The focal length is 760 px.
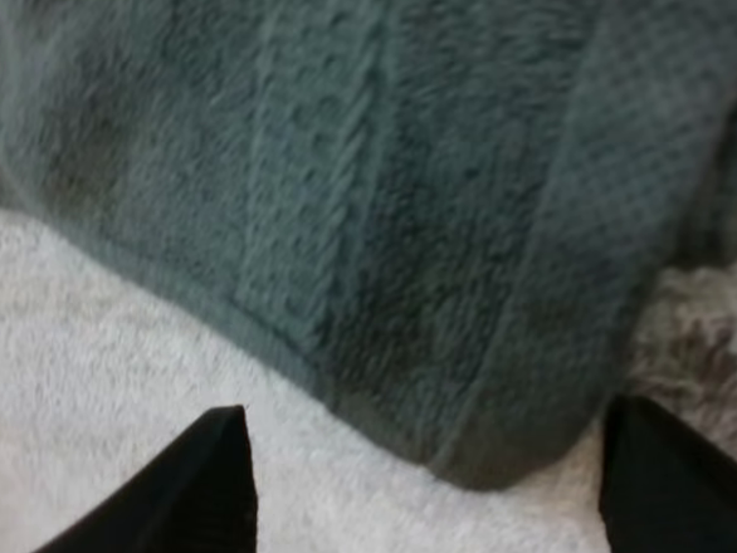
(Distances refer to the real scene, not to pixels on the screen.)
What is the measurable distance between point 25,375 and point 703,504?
217 millimetres

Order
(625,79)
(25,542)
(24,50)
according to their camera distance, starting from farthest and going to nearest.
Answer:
(25,542) > (24,50) > (625,79)

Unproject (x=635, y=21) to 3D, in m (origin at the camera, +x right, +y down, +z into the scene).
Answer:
(0.032, -0.030, 0.092)

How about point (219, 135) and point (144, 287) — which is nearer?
point (219, 135)

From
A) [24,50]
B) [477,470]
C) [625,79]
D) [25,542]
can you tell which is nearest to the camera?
[625,79]

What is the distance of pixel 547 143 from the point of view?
0.329ft

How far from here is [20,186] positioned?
18.7 centimetres

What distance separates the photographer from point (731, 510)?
80 millimetres

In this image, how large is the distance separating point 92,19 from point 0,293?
113mm

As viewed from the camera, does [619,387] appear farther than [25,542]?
No

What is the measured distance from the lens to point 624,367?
4.14 inches

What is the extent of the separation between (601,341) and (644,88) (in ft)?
0.111

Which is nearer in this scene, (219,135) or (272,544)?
(219,135)

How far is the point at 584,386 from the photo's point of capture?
11.0 centimetres

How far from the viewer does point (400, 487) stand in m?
0.152

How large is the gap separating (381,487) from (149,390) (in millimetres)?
74

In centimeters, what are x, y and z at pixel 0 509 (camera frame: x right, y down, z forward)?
(-14.2, 9.0, 29.9)

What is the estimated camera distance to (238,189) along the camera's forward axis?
144mm

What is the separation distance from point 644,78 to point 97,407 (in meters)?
0.182

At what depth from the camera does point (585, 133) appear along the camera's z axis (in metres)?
0.097

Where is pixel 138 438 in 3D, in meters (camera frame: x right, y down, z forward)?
(-0.063, 0.045, 0.213)

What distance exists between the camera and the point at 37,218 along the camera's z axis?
0.632 feet
